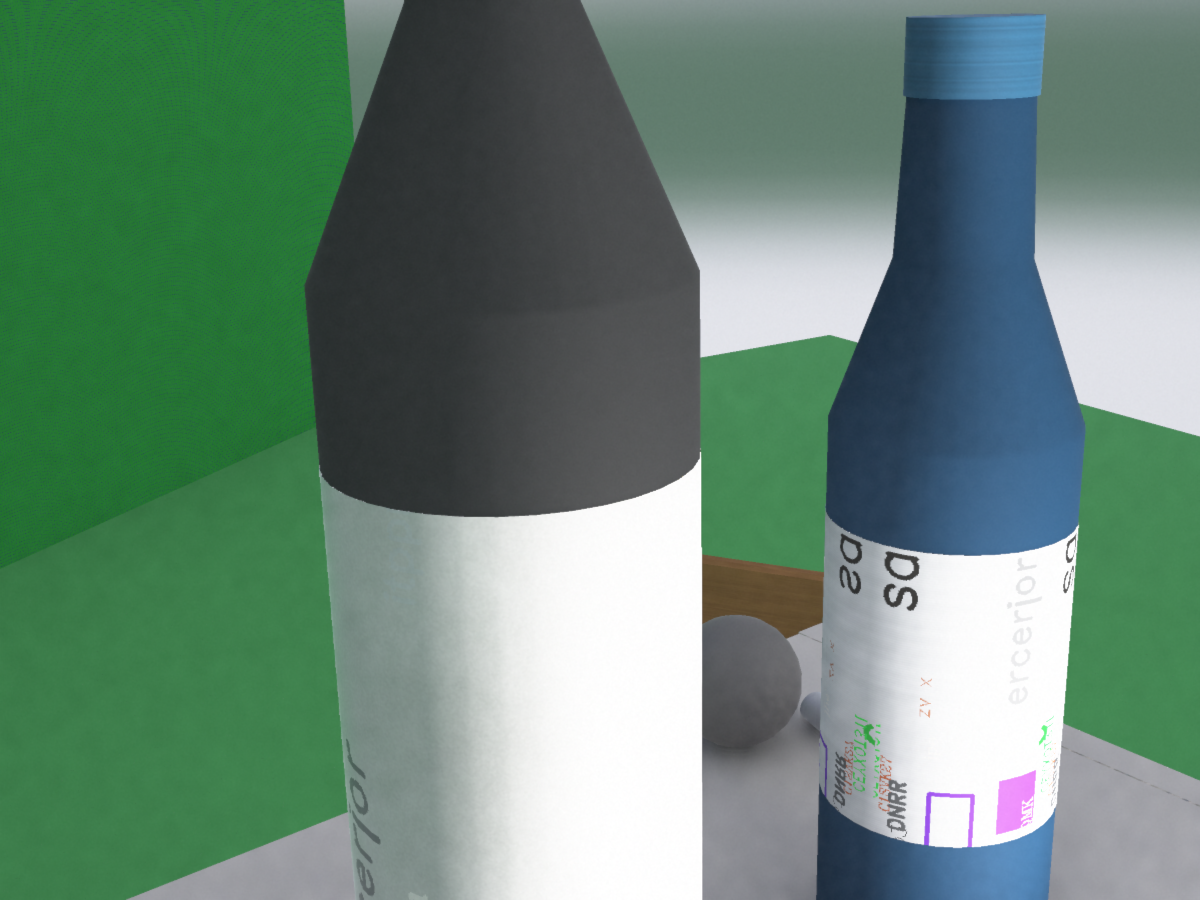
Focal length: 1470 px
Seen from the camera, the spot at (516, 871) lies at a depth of 280 millimeters.
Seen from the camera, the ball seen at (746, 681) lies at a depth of 459 millimeters.
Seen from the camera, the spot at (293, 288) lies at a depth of 5279 millimeters.
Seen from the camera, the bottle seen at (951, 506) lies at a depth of 327 millimeters.
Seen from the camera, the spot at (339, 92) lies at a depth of 5403 millimeters.
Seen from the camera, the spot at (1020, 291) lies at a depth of 327 millimeters.
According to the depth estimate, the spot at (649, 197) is 266 millimeters from the camera.
